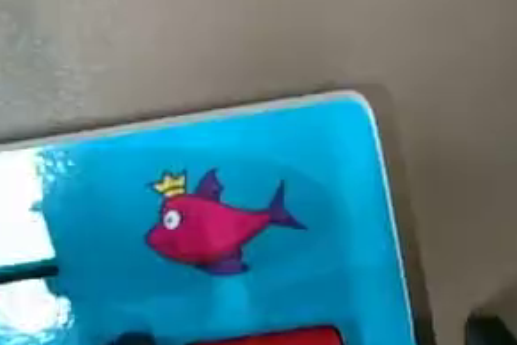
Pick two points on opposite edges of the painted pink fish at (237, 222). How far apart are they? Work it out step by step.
True span ≈ 2.9 cm
Opposite edges: (158, 217), (305, 227)
Span in pixels = √((305 − 158)² + (227 − 217)²) = 147 px
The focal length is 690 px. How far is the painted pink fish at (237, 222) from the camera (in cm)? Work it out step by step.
Distance from the camera = focal length × true span ÷ span in pixels = 690 × 2.9 ÷ 147 = 13.6 cm
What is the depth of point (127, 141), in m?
0.133
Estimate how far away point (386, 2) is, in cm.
12.8
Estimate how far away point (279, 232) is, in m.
0.138
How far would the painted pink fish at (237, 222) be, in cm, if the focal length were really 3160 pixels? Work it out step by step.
Distance from the camera = focal length × true span ÷ span in pixels = 3160 × 2.9 ÷ 147 = 62.3 cm
